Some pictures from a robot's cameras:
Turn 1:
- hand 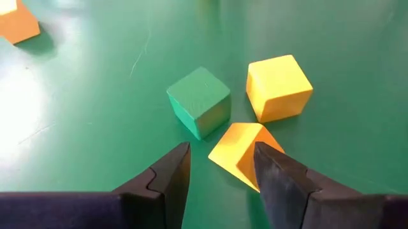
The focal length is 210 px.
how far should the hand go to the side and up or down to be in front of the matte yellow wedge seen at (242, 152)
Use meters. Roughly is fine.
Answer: About 0.01 metres right and 0.00 metres down.
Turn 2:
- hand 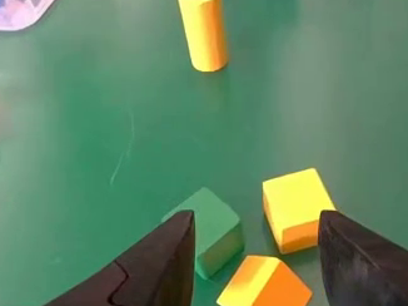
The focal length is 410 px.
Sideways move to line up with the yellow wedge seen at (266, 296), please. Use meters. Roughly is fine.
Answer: My estimate is 0.01 metres right.
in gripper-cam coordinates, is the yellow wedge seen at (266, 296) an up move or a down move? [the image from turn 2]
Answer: In the picture, down.
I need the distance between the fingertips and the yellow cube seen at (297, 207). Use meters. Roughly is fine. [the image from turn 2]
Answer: About 0.10 metres from the yellow cube seen at (297, 207).
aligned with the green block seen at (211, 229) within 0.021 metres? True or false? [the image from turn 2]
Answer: False.
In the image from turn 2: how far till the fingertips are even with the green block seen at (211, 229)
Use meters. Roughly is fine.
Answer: 0.08 metres along the approach axis.
